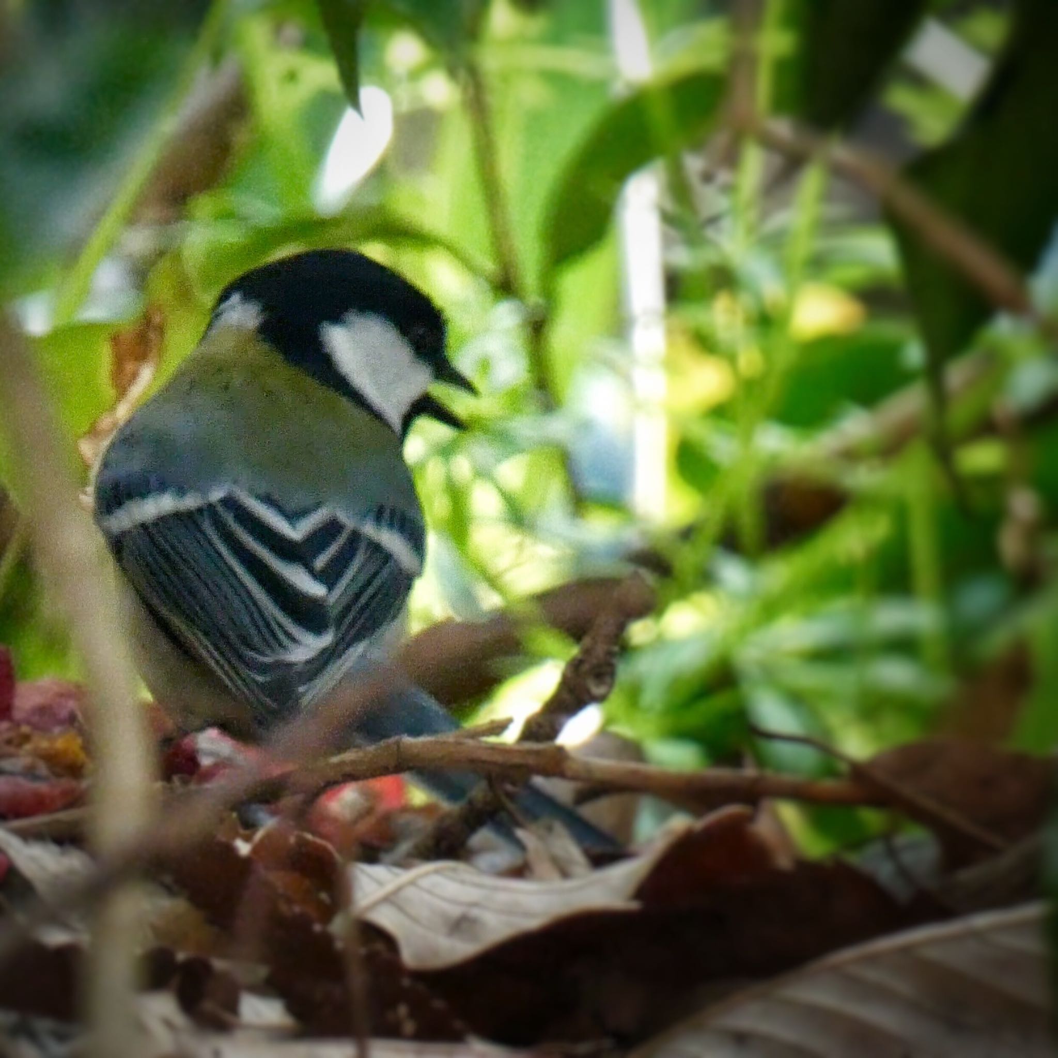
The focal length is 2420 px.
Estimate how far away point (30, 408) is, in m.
0.291
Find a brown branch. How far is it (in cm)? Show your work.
Pixel: (565, 767)
Opposite edges: (258, 783), (888, 799)
Size in pixels = √((888 - 258)² + (799 - 783)²) = 630 px
True size ≈ 9.7 cm
Depth = focal length · true size / size in pixels = 2420 · 9.7 / 630 = 37.3 cm
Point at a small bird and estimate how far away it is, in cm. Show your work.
Pixel: (287, 503)
Opposite edges: (266, 732), (295, 254)
Size in pixels = √((295 - 266)² + (732 - 254)²) = 479 px
True size ≈ 9.3 cm
Depth = focal length · true size / size in pixels = 2420 · 9.3 / 479 = 47.0 cm
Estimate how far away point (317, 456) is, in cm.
48.3
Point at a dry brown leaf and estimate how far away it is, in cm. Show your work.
Pixel: (483, 904)
Opposite edges: (363, 916), (684, 830)
Size in pixels = √((684 - 363)² + (916 - 830)²) = 332 px
True size ≈ 5.1 cm
Depth = focal length · true size / size in pixels = 2420 · 5.1 / 332 = 37.2 cm
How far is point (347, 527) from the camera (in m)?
0.467
